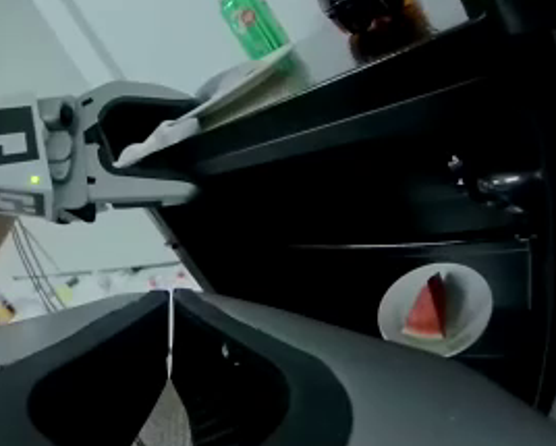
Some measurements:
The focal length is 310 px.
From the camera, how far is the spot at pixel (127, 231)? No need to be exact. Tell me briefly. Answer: The z-distance from the camera to the spot at pixel (127, 231) is 130 cm.
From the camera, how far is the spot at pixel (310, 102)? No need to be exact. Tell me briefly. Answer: The z-distance from the camera to the spot at pixel (310, 102) is 15 cm.
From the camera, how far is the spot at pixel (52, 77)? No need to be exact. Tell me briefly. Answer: The z-distance from the camera to the spot at pixel (52, 77) is 82 cm.
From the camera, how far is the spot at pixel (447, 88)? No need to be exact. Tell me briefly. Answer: The z-distance from the camera to the spot at pixel (447, 88) is 12 cm.
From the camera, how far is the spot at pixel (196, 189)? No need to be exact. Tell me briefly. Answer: The z-distance from the camera to the spot at pixel (196, 189) is 25 cm.
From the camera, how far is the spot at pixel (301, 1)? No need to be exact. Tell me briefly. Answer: The z-distance from the camera to the spot at pixel (301, 1) is 45 cm.
